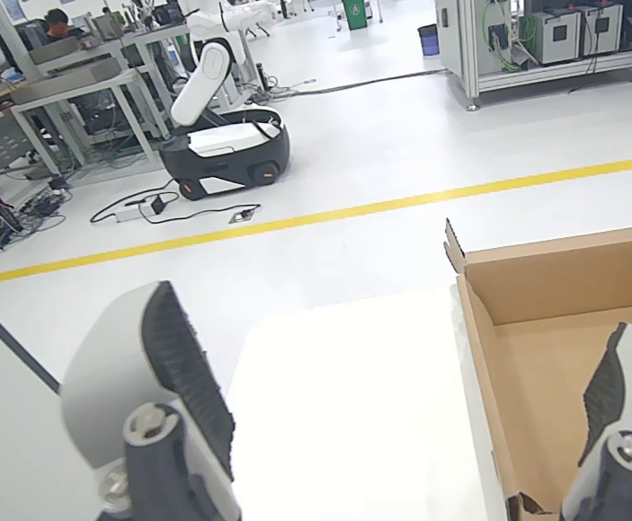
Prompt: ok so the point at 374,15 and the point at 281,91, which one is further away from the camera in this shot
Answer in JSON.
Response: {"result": "point at 374,15"}

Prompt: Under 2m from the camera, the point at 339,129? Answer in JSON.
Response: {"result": false}

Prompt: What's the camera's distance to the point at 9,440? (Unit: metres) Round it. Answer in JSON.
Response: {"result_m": 0.5}

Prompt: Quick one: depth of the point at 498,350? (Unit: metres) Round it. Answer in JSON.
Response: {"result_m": 0.4}

